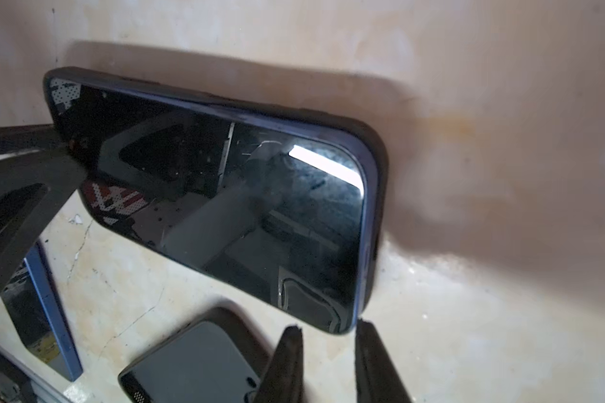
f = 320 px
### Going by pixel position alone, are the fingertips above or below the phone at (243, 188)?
below

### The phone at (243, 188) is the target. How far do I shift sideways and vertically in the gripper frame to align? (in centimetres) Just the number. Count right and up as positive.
-2.8, 3.2

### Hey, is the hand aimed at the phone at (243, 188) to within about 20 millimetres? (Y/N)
N

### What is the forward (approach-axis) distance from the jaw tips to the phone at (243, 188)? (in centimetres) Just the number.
3.5

